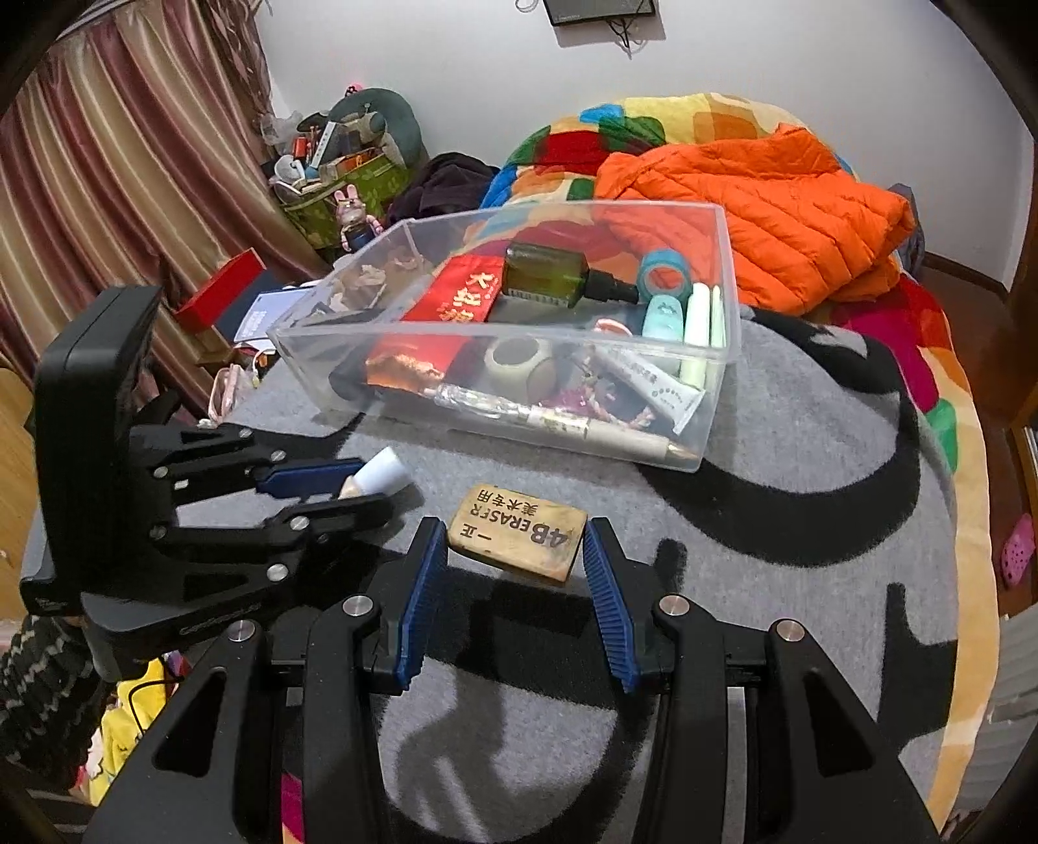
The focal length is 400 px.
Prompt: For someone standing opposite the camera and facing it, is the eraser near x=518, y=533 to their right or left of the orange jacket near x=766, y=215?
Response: right

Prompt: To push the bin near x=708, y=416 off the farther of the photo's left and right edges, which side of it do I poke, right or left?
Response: right

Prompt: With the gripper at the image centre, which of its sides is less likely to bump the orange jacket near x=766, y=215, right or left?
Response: left

